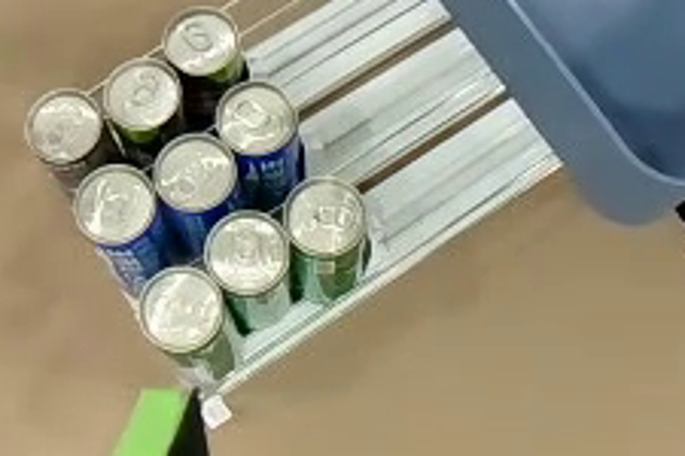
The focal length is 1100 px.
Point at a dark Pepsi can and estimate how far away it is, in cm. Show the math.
Pixel: (196, 174)
Endpoints: (185, 139), (210, 230)
Apparent size = sqrt((210 - 185)**2 + (230 - 139)**2) = 94 px
Actual size ~ 5.9 cm
Depth = focal length * actual size / apparent size = 1100 * 5.9 / 94 = 69.0 cm
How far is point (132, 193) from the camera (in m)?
0.648
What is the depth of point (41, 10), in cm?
84.5
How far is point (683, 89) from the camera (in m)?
0.658
